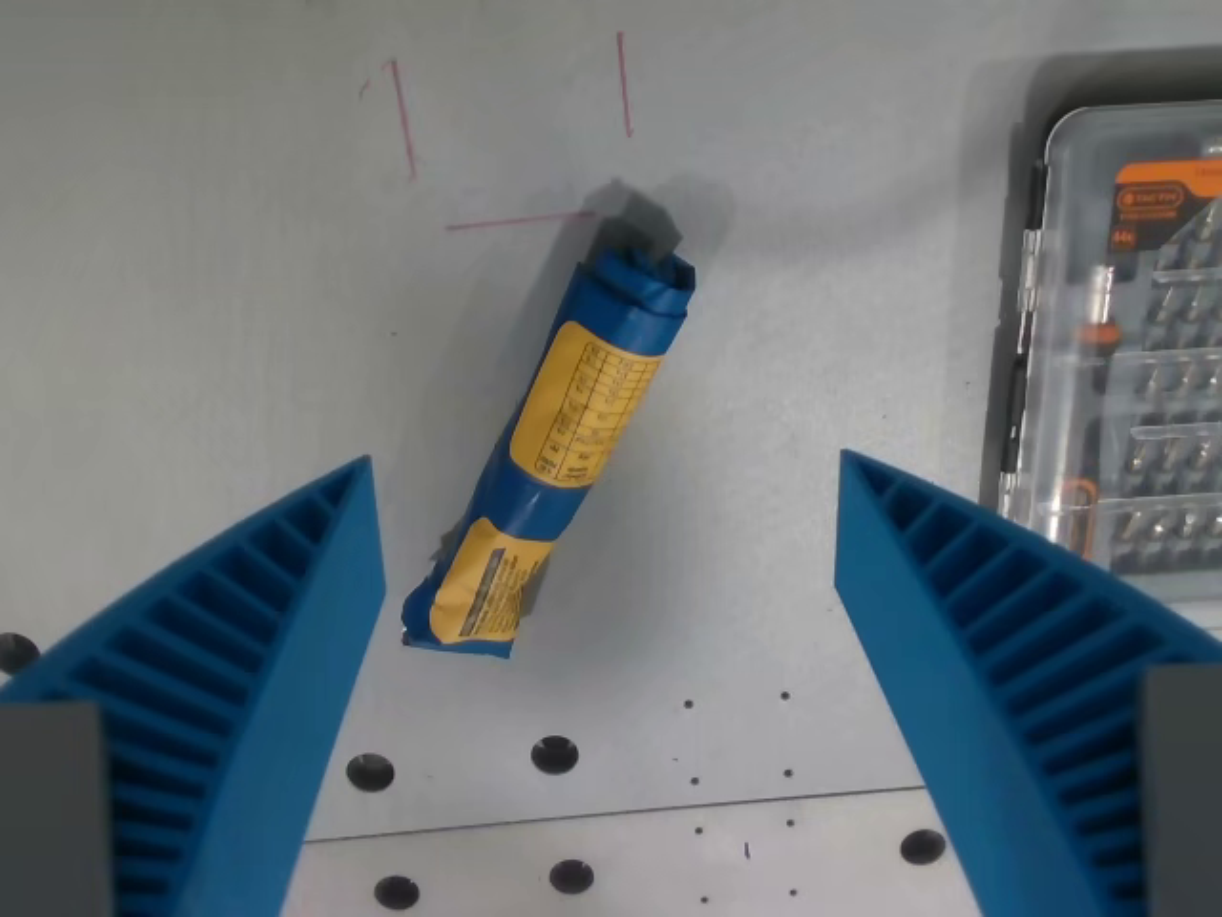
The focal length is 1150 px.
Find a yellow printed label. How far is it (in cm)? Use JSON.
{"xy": [564, 449], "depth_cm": 34.7}
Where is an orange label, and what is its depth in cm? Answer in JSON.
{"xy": [1154, 199], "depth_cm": 34.3}
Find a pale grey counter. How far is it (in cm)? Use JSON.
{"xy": [230, 383], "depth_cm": 37.2}
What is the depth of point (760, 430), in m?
0.385
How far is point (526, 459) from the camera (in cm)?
35.1
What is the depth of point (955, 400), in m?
0.382
